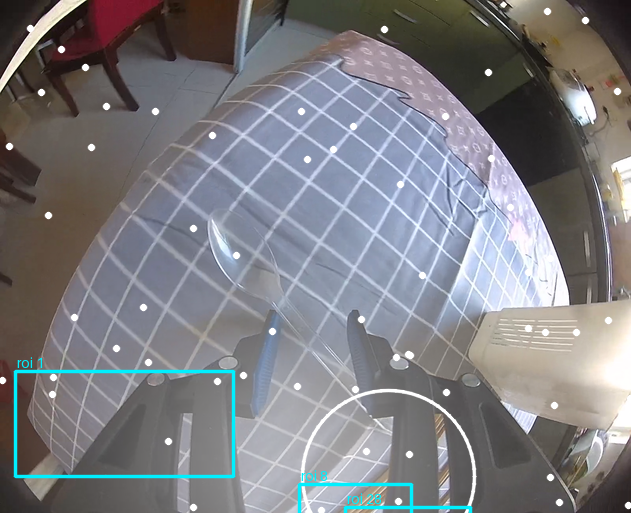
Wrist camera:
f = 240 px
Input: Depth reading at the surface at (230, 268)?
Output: 124 millimeters
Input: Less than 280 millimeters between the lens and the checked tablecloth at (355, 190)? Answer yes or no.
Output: yes
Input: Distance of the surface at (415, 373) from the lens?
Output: 69 millimeters
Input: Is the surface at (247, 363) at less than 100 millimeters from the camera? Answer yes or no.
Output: yes
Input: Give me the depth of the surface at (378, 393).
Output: 66 millimeters
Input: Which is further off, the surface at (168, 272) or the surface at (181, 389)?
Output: the surface at (168, 272)
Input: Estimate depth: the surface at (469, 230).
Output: 175 millimeters
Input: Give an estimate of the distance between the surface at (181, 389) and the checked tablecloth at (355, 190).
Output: 142 millimeters
